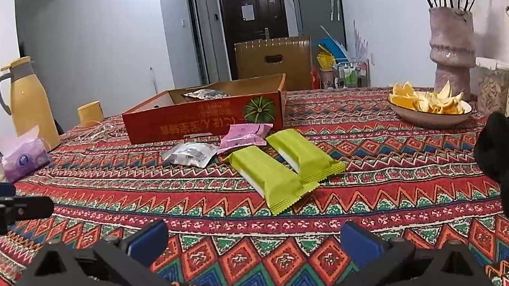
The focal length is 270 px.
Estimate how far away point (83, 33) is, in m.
2.669
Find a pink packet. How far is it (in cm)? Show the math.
Pixel: (244, 135)
Edges: (220, 140), (269, 131)
Apparent span = sqrt((269 - 220)^2 + (140 - 131)^2) = 50 px
True span ≈ 8.1 cm
Distance from the camera = focal length * true span / apparent span = 270 * 8.1 / 50 = 43.7 cm
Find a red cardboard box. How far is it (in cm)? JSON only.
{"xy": [205, 119], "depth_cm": 47.6}
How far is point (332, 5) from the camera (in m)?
2.596
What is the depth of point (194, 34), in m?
3.483
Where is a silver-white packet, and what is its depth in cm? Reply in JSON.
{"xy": [190, 154], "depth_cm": 38.4}
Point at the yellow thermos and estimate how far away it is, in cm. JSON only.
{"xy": [32, 106], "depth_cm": 56.1}
